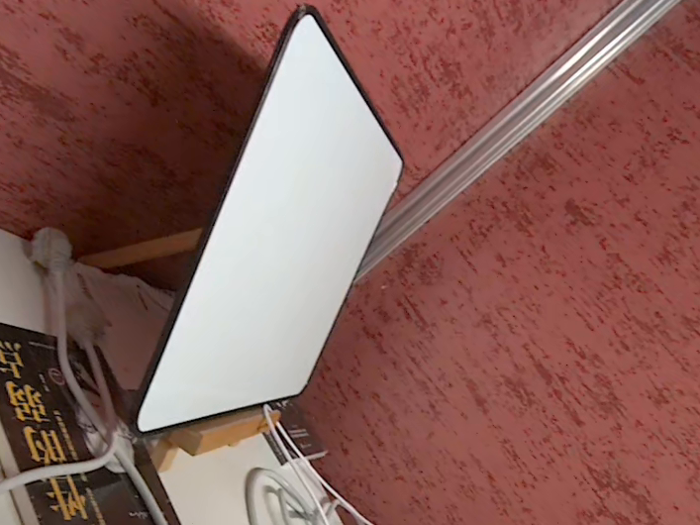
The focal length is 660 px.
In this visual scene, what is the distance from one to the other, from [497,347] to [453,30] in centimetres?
35.5

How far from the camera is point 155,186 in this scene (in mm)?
656

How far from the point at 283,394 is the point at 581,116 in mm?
506

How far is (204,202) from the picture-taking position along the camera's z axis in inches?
28.19

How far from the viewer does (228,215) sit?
447 millimetres

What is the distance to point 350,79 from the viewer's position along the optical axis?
0.564 metres

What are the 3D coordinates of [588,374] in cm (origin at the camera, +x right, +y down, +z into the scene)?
(27.8, 13.1, 82.7)

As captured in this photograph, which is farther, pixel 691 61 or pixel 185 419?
pixel 691 61

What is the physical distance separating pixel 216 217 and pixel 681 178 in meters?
0.630

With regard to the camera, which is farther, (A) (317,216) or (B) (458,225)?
(B) (458,225)

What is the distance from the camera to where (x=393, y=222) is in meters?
0.948

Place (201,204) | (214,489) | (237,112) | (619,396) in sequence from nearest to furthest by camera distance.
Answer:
(214,489) < (237,112) < (201,204) < (619,396)

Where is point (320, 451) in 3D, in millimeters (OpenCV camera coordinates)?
(-43, 239, 873)

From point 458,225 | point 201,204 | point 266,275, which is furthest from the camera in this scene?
point 458,225

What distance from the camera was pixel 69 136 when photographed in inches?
22.03

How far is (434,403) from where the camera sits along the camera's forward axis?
2.899 ft

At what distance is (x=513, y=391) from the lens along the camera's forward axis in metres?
0.852

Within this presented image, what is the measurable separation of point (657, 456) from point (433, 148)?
43.4 cm

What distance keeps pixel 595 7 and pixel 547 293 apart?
314 millimetres

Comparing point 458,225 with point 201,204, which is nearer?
point 201,204

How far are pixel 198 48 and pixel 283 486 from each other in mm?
426

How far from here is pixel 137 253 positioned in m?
0.653

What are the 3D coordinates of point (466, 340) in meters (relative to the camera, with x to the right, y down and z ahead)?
(0.146, 0.100, 0.891)
